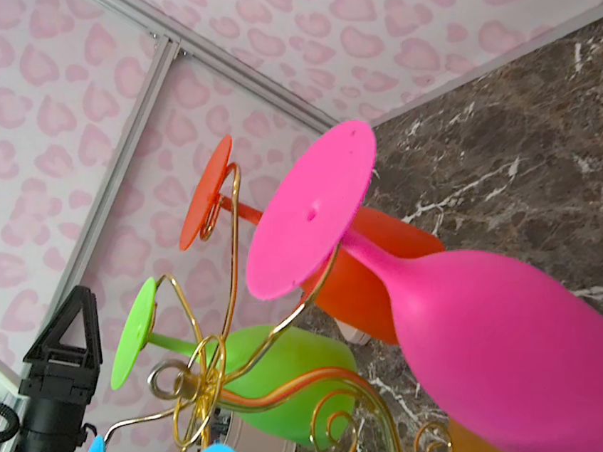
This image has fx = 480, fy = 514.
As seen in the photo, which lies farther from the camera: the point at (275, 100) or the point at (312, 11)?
the point at (275, 100)

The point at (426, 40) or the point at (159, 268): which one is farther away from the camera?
the point at (159, 268)

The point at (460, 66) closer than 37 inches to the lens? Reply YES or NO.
YES

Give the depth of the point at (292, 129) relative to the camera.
39.3 inches

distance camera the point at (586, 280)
17.4 inches

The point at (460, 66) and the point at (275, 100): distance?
14.3 inches

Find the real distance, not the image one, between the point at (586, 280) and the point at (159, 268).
25.9 inches

